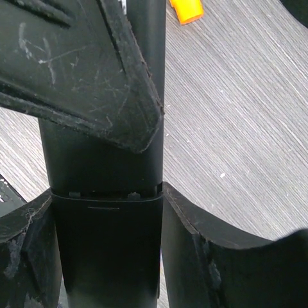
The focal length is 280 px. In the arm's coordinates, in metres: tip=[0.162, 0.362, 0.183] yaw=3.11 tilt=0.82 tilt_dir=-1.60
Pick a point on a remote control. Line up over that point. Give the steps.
Remote control: at (102, 161)
Spot straight below the gripper: (114, 186)
Gap right in the picture ~ -0.003 m
Gap up in the picture ~ 0.018 m
Picture right, in the arm's axes = (cos(yaw), sin(yaw)) = (cos(3.11), sin(3.11)) = (-1.000, 0.032)
Picture up, in the arm's axes = (-sin(yaw), cos(yaw)) = (-0.032, -1.000)
Move = gap right * picture right + gap up * picture up = -0.003 * (-1.000, 0.032) + 0.018 * (-0.032, -1.000) = (0.002, -0.018) m
New position = tip + move = (0.162, 0.362) + (0.002, -0.018) = (0.164, 0.344) m
Length of the move = sqrt(0.002**2 + (-0.018)**2) = 0.018 m
Lined up before the move (within 0.02 m)? 0.018 < 0.02, so yes
